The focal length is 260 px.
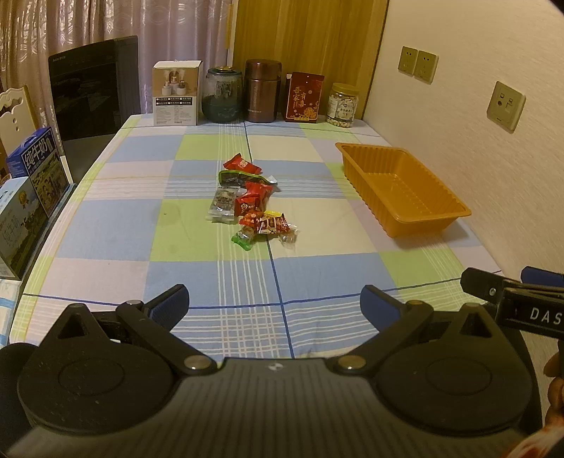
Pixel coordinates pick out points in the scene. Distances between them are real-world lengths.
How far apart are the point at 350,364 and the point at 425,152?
0.736m

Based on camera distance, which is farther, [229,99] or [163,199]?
[229,99]

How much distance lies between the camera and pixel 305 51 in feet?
2.396

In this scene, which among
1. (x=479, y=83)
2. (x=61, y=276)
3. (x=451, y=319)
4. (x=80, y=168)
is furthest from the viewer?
(x=80, y=168)

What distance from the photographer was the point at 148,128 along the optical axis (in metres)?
0.676

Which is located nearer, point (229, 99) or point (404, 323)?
point (404, 323)

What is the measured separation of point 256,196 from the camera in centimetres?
44.7

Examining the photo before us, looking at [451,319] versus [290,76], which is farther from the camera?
[290,76]

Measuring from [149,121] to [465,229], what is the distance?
923 mm

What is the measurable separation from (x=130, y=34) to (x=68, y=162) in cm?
94.9

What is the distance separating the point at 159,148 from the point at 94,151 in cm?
53.2

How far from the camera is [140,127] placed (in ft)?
2.236

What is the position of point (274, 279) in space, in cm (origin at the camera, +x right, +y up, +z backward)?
(0.0, -7.6, -35.0)

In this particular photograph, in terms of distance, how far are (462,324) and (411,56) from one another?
32.71 inches

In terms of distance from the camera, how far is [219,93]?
2.267 ft

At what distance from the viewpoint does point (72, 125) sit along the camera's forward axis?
0.764m

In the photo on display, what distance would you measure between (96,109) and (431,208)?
1.116 metres

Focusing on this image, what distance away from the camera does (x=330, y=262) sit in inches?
15.03

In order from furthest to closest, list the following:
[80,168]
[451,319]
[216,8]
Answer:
1. [216,8]
2. [80,168]
3. [451,319]

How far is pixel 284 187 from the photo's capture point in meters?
0.520

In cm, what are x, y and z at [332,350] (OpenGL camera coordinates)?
(6.8, -14.8, -27.8)

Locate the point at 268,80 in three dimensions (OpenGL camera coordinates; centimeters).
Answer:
(-1.9, 42.1, -69.8)

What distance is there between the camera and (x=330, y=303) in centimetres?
32.9
